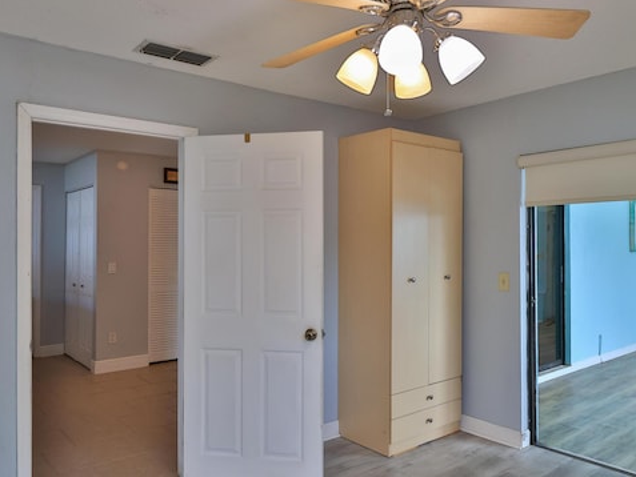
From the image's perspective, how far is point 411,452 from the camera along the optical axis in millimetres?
3231

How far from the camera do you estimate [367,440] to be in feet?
10.8

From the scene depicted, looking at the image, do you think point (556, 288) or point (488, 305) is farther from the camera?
point (556, 288)

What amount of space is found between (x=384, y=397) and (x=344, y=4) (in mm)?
2516

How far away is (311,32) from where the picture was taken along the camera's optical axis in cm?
230

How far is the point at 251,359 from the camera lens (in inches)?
109

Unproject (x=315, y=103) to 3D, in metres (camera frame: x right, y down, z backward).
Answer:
(-0.02, -0.99, -3.46)

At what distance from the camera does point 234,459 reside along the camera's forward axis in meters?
2.77

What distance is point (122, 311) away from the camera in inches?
210

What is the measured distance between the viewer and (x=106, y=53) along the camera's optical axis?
8.37 feet

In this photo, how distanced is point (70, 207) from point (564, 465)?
5.82m

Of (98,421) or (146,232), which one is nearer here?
(98,421)

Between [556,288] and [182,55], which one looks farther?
[556,288]

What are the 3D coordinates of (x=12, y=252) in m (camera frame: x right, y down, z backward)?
(-1.50, 0.07, -2.32)

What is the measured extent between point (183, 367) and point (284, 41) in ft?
6.30

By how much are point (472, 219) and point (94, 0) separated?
282 centimetres

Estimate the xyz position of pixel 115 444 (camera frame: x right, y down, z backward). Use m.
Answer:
(-1.42, 1.45, -3.32)

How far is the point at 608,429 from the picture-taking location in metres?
3.47

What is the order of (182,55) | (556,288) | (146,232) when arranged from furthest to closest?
(146,232) > (556,288) > (182,55)

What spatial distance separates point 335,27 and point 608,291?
12.9 feet

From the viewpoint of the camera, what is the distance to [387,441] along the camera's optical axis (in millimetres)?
3161

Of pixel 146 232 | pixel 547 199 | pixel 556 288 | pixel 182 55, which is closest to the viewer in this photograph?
pixel 182 55

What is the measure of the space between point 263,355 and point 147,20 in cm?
185
